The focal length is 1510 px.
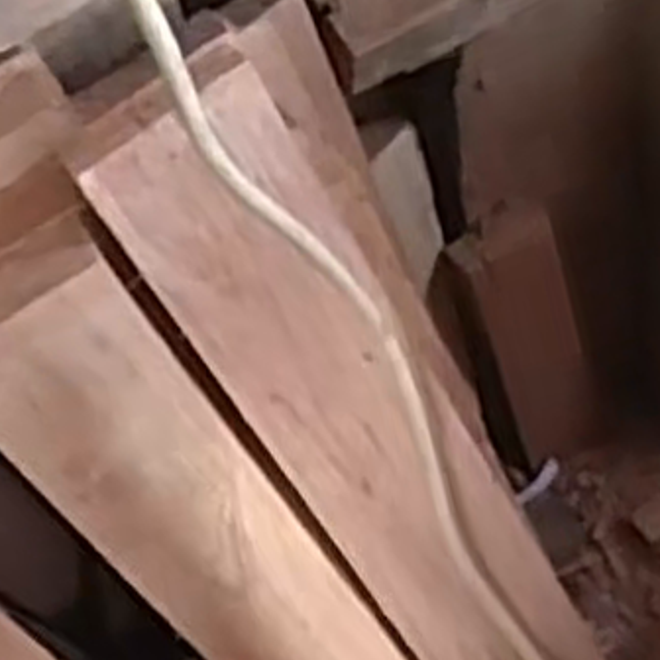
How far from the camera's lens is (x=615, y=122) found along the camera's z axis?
1.123 metres

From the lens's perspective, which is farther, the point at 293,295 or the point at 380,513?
the point at 380,513

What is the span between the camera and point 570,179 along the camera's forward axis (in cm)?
116.9

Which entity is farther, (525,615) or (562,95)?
(562,95)

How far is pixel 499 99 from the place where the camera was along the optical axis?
113.2 cm

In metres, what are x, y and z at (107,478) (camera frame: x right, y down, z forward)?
(-0.109, 0.072, 0.750)

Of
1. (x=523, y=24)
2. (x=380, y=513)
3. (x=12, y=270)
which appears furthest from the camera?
(x=523, y=24)

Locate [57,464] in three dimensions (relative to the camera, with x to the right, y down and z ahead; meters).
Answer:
(-0.129, 0.063, 0.724)

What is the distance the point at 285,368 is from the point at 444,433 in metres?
0.110

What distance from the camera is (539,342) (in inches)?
49.73

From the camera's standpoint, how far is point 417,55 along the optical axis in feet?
3.101

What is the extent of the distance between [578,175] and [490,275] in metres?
0.104

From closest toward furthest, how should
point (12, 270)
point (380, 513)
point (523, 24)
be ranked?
point (12, 270), point (380, 513), point (523, 24)

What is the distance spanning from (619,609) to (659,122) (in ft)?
1.482

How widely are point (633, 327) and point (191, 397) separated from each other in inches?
24.00

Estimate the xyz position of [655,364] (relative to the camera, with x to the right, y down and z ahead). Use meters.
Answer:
(0.274, 0.028, 1.284)

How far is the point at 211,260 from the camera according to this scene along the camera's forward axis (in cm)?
68.7

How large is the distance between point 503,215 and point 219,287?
0.474 meters

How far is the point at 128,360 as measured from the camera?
70.0 centimetres

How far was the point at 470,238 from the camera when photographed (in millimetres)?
1131

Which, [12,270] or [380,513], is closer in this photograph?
[12,270]

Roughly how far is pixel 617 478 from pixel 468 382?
20.2 cm

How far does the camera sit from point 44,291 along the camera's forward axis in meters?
0.664
